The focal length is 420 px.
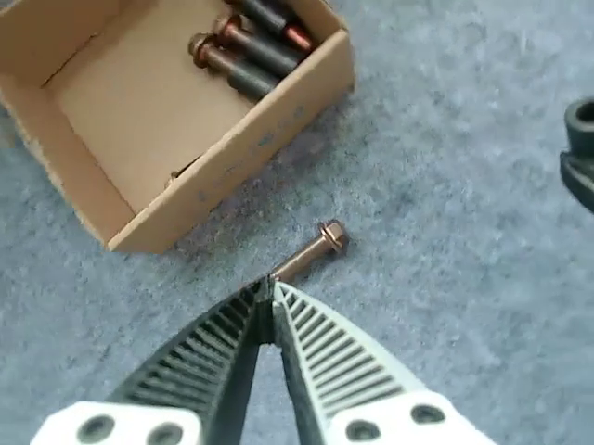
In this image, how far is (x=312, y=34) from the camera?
0.779 ft

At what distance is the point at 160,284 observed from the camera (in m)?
0.251

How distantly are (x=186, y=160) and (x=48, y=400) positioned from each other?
172 millimetres

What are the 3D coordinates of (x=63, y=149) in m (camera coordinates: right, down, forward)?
(-0.134, -0.042, 0.242)

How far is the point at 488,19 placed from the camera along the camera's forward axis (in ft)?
0.756

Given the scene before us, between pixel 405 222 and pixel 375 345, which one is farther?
pixel 405 222

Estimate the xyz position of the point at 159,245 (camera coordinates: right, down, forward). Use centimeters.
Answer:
(-7.7, 1.3, 23.4)

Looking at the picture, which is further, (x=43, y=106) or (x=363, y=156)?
(x=43, y=106)

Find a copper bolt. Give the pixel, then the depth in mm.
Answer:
(308, 254), 223 mm

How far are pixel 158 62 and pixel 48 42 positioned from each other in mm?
67

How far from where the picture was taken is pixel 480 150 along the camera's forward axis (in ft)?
0.724

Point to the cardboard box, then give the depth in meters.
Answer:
(242,160), 0.221 meters

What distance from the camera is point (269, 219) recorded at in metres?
0.241

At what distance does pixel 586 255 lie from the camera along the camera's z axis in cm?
20.3

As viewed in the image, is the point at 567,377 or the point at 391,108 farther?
the point at 391,108

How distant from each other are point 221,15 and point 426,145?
0.460 feet

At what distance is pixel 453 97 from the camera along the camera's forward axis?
0.228 meters

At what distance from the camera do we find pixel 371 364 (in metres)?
0.091

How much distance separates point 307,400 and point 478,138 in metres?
0.185
